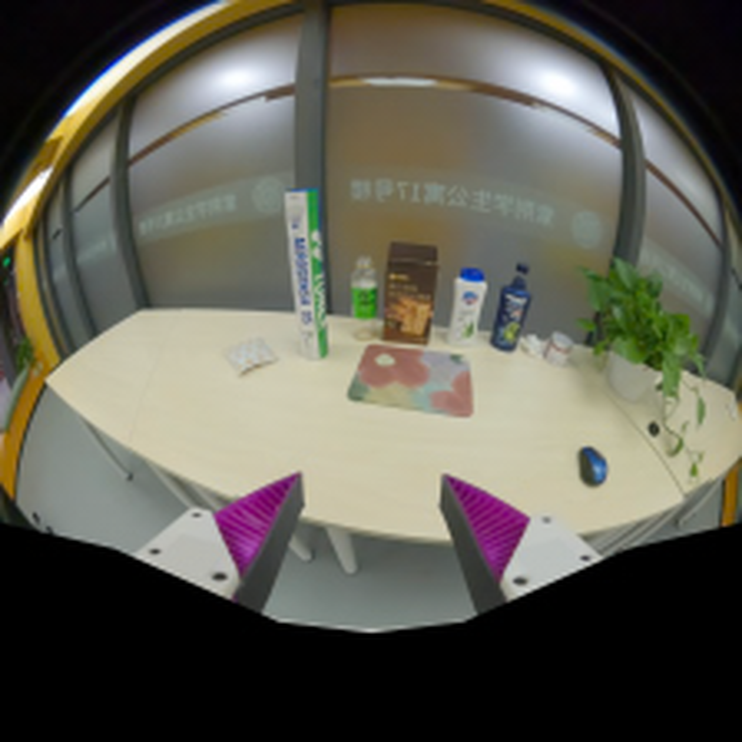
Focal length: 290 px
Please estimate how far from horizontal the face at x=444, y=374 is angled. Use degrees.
Approximately 1 degree
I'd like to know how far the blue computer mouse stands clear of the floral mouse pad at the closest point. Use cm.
Approximately 24 centimeters
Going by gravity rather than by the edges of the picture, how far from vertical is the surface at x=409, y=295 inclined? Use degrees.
Approximately 1 degree
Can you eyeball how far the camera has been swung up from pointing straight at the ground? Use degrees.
Approximately 51 degrees
